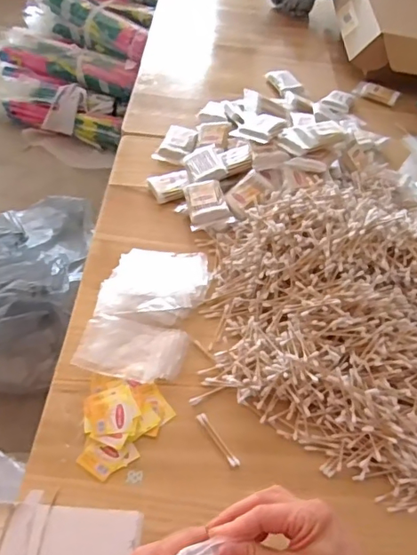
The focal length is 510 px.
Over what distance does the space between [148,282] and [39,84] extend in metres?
1.275

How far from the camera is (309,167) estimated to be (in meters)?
0.747

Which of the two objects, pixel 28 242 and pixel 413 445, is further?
pixel 28 242

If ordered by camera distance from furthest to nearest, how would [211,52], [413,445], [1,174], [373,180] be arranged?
[1,174]
[211,52]
[373,180]
[413,445]

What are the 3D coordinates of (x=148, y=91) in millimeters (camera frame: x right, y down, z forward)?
(-114, -353, 980)

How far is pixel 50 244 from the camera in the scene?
1214 millimetres

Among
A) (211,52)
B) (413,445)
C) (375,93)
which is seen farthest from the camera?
(211,52)

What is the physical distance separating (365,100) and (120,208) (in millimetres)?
533

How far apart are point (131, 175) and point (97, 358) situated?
35.1cm

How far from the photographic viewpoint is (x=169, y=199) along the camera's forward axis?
792 millimetres

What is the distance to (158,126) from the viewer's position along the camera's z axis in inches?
36.29

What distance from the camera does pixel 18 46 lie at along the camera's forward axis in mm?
1705

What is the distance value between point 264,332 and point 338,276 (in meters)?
0.118

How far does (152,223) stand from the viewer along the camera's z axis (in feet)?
2.548

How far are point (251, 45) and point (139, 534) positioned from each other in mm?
1068

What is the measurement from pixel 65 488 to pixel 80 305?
23.7 centimetres

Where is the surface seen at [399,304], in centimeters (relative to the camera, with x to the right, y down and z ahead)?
(22.9, 3.2, 61.3)

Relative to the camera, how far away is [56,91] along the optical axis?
5.340ft

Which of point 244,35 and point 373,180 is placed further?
point 244,35

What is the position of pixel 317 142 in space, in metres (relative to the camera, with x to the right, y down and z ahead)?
(0.161, -0.198, 0.756)

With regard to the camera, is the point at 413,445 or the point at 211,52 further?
the point at 211,52

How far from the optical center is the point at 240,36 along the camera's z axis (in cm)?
119.2

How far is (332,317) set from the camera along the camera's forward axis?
0.611 m
